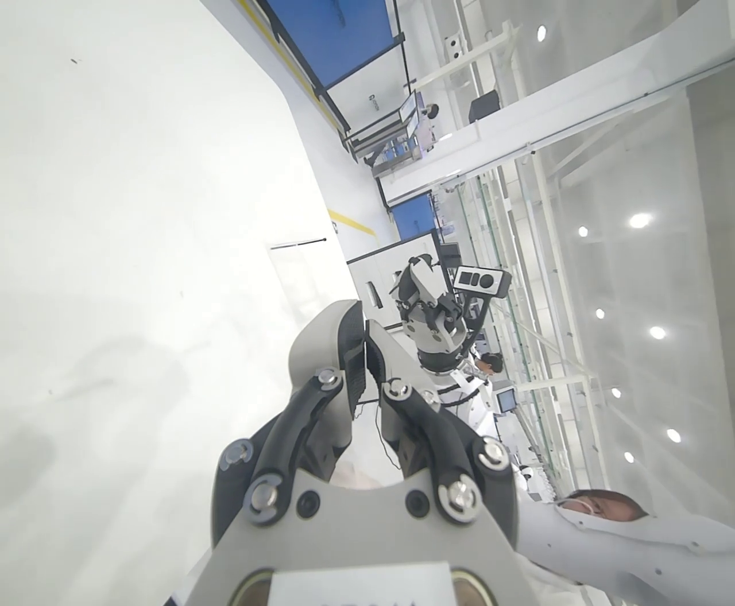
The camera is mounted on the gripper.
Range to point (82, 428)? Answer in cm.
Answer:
Approx. 13.5 cm.
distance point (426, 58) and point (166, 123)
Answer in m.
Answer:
Approx. 5.784 m.
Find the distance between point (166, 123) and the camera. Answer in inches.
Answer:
Approx. 9.3 in.
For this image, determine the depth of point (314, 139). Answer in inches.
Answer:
Approx. 85.8 in.
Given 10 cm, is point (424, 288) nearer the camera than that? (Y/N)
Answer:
N.
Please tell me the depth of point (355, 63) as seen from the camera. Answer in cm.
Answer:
Approx. 228.8 cm.
